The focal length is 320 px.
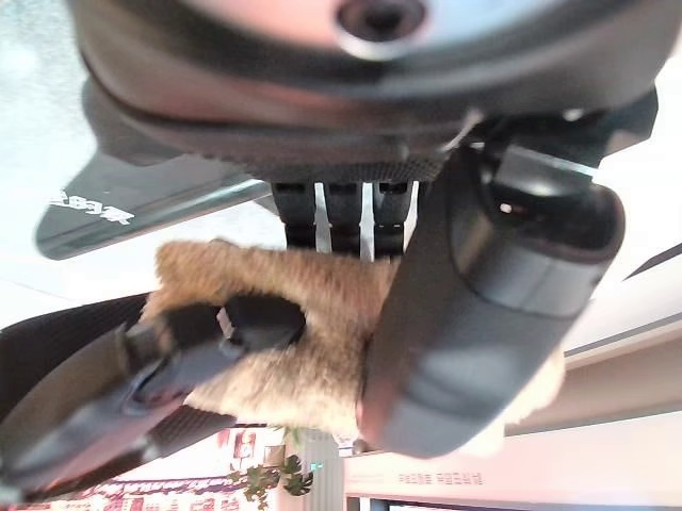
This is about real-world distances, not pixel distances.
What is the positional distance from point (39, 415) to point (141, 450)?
5.9cm

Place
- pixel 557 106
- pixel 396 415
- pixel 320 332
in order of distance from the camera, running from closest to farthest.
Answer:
1. pixel 557 106
2. pixel 396 415
3. pixel 320 332

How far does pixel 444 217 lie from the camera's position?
61 mm

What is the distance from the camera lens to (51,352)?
16.4 cm

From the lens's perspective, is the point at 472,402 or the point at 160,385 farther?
the point at 160,385

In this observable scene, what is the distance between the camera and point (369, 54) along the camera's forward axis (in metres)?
0.044

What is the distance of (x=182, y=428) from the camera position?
164mm

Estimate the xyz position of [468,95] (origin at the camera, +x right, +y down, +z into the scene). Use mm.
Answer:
(16, -25, 47)

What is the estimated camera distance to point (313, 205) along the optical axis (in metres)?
0.142

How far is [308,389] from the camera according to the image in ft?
0.411

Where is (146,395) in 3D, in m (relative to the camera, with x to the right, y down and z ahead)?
(-0.071, 0.042, 0.109)

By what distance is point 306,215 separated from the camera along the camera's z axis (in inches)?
5.60

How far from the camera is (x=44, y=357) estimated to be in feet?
0.532

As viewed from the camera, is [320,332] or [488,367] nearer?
[488,367]

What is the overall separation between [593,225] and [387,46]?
4.2 centimetres

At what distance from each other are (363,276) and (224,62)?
0.100 m

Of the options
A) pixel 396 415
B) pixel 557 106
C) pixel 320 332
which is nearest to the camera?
pixel 557 106

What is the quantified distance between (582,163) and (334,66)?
0.132 feet

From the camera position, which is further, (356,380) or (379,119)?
(356,380)

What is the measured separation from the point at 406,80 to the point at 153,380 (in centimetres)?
11.5

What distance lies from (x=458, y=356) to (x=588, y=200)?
0.037 m

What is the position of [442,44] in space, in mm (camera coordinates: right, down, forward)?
(11, -29, 43)

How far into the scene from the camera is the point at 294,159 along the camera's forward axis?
2.58 inches
